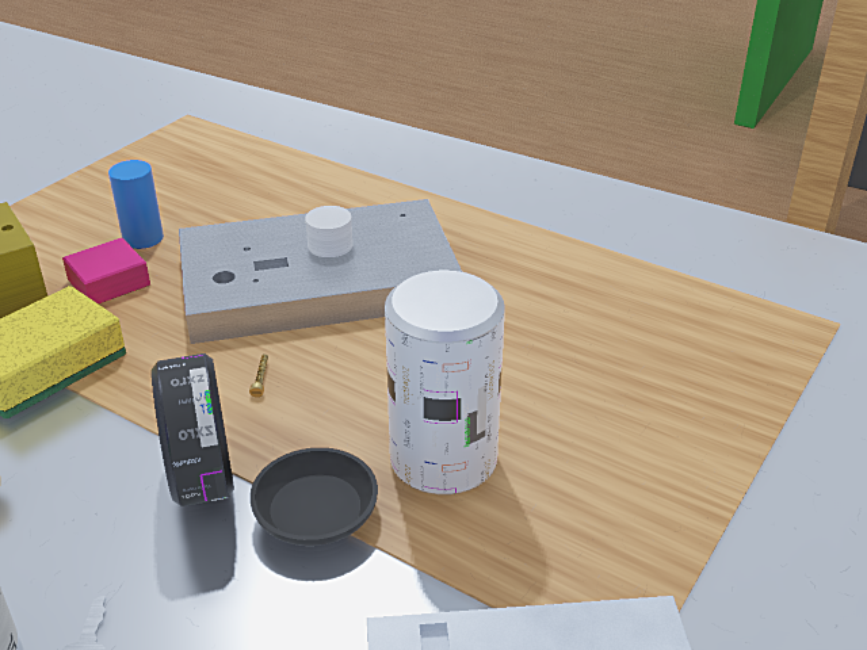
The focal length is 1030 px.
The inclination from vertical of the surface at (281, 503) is 90°.
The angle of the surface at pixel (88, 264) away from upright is 90°.
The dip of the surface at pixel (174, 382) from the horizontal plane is 9°.
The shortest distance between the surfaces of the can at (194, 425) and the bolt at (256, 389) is 4.4 cm.
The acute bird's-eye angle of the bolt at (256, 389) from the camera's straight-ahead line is 1°.
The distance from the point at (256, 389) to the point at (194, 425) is 12.5 cm.
